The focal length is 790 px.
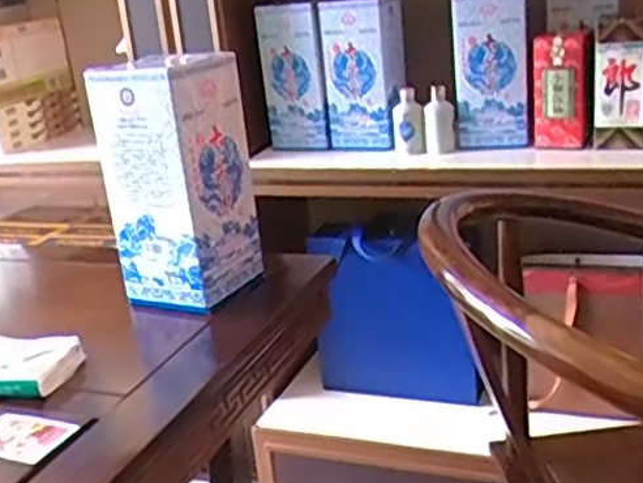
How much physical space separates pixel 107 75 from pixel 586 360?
600 mm

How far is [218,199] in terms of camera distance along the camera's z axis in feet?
3.00

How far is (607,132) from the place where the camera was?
54.91 inches

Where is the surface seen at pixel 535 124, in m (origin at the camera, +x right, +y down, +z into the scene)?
(0.388, -0.212, 1.435)

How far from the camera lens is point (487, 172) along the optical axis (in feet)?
4.58

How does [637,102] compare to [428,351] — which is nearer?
[637,102]

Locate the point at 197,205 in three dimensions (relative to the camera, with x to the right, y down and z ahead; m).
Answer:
(-0.138, -0.040, 0.884)

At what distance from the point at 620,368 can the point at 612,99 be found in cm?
95.5

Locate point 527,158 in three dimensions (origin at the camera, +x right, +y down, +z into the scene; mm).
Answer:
(373, -150, 1433)

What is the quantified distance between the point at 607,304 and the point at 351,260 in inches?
19.47

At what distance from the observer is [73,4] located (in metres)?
1.92

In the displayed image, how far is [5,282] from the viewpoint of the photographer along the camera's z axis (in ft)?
6.54

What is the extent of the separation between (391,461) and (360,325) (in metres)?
0.28

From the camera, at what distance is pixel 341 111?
154.5cm

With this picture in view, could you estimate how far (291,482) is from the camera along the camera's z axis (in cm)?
164.7

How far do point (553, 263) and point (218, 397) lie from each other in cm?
92.9

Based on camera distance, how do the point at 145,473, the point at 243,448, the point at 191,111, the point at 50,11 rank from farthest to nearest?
1. the point at 50,11
2. the point at 243,448
3. the point at 191,111
4. the point at 145,473

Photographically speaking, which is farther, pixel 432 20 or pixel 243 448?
pixel 243 448

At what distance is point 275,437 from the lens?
5.337ft

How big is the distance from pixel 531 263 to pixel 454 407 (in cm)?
32.4

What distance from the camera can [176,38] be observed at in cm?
153.3

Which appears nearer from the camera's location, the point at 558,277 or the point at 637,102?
the point at 637,102

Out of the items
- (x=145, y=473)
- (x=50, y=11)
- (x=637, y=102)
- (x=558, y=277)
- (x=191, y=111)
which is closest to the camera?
(x=145, y=473)
